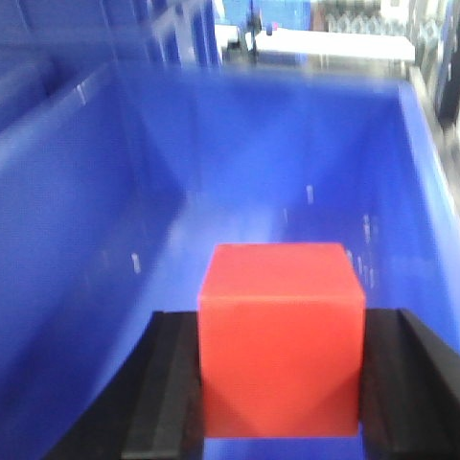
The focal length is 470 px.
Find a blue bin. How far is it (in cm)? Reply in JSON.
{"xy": [108, 196], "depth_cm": 55.1}
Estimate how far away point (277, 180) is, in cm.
60.0
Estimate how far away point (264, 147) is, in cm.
57.7
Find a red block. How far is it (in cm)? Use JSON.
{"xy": [283, 306], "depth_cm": 9.7}
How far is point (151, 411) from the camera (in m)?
0.08
